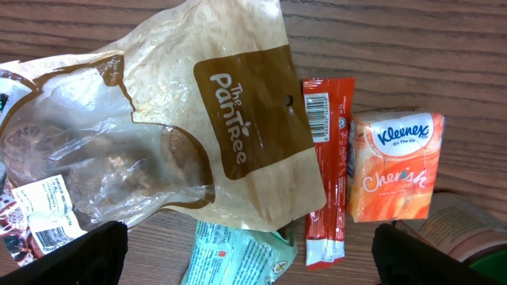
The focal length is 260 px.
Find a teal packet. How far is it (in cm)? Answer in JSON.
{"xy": [237, 257], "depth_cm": 18.9}
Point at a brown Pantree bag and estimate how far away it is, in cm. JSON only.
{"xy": [230, 103], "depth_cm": 14.9}
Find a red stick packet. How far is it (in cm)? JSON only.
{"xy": [326, 165], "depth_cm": 17.9}
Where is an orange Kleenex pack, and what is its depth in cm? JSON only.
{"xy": [396, 165], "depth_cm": 16.2}
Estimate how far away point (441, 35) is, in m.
0.162
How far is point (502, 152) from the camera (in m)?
0.187
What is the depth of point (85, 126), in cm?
16.0
